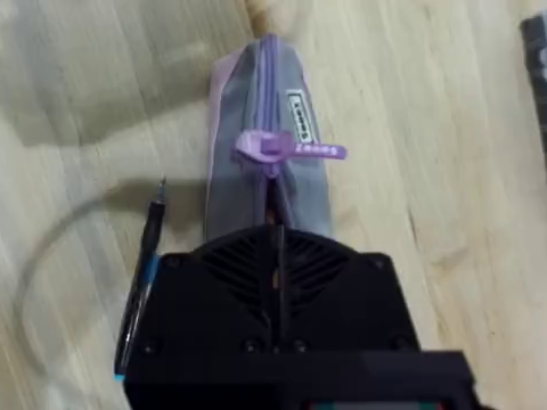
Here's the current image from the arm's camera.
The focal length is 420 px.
If I'm looking through this camera, how far away is the surface at (263,243), in cm? 17.7
Could you estimate how much farther the surface at (380,154) is from the camera than the surface at (115,18), in cm? 4.7
Quick one: the surface at (291,268) or the surface at (168,43), which is farther out from the camera? surface at (168,43)
Compute the norm of the vector from the surface at (161,175) to the surface at (263,243). Give it in cm. 15.5
How far away from the viewer does the surface at (161,175) sit, in cm? 30.5
I want to know how far the surface at (414,26) is from the camera. Give it in cm. 33.8
